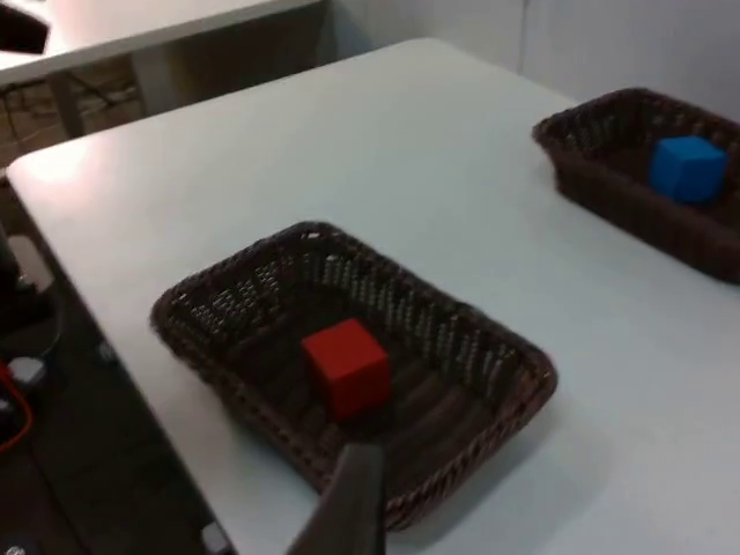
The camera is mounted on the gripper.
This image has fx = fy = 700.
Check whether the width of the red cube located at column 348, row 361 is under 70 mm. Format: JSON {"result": true}
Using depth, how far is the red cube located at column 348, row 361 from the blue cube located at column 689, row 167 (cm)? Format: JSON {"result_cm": 42.4}
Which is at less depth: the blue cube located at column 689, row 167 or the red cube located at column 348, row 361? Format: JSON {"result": "red cube"}
